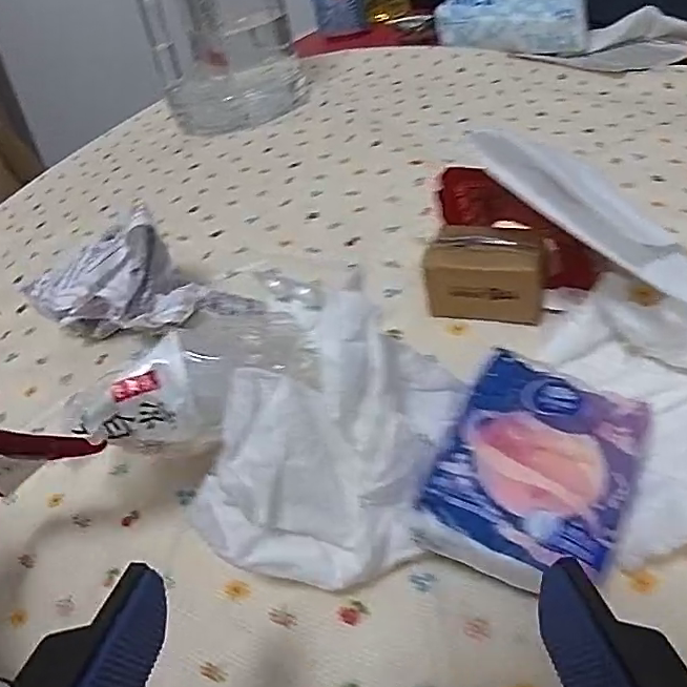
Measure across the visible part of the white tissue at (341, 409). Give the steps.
Actual span ≈ 7.7 cm
Edges: (289, 578), (373, 306)
Apparent span = √((373 - 289)² + (578 - 306)²) = 285 px
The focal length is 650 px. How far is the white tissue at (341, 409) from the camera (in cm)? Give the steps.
Depth = focal length × actual span / apparent span = 650 × 7.7 / 285 = 17.6 cm
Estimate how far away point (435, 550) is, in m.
0.17
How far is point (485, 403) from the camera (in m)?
0.18
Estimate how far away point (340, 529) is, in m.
0.17
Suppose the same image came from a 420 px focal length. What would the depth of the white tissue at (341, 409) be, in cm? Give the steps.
Depth = focal length × actual span / apparent span = 420 × 7.7 / 285 = 11.3 cm
